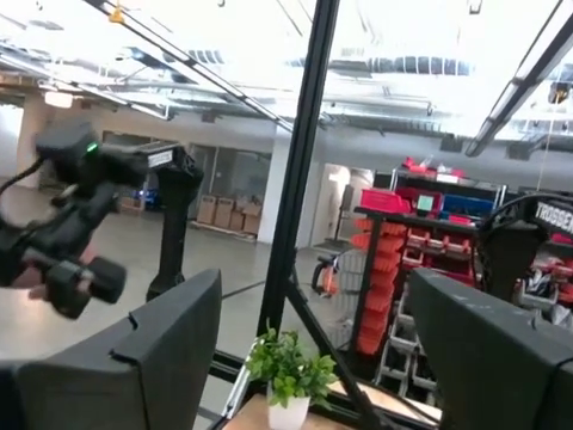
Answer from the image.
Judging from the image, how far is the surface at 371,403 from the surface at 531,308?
around 5.6 feet

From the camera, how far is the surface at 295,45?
around 12.9 feet

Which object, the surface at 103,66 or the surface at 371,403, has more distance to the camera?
the surface at 103,66

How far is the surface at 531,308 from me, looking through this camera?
around 6.6 feet

